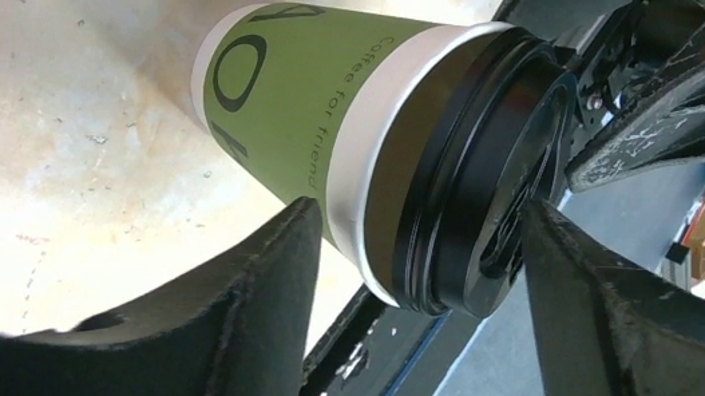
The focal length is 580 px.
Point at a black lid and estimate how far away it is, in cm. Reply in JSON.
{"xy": [491, 166], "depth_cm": 13.8}
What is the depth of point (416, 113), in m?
0.14
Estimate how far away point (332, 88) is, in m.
0.16
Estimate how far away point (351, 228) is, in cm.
15.0
